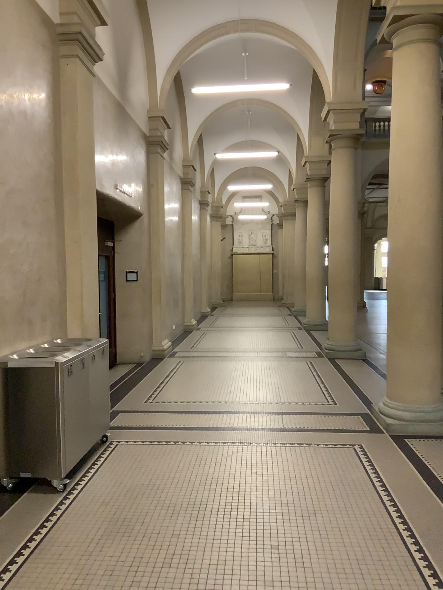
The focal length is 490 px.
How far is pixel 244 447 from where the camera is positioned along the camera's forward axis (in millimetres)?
4520

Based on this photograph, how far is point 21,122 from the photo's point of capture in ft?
13.7

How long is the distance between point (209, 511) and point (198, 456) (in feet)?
3.22

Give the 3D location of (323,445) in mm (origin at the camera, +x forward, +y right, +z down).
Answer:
(4527, 945, 1443)

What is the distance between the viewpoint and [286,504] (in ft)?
11.2

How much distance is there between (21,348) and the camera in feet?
13.9

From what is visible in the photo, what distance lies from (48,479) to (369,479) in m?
2.47

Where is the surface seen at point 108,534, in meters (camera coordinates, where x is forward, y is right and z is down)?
(3.07, -0.70, 1.54)

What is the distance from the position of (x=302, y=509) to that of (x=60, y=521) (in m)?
1.63

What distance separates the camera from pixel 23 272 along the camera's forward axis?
429cm

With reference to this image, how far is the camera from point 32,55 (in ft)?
14.4

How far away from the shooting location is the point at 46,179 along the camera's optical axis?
487 centimetres

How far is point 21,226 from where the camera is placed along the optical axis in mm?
4242

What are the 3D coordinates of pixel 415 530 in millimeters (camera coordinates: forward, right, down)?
(3068, 1217, 1511)

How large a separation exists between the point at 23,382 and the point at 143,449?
52.7 inches

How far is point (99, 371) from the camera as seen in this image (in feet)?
14.4
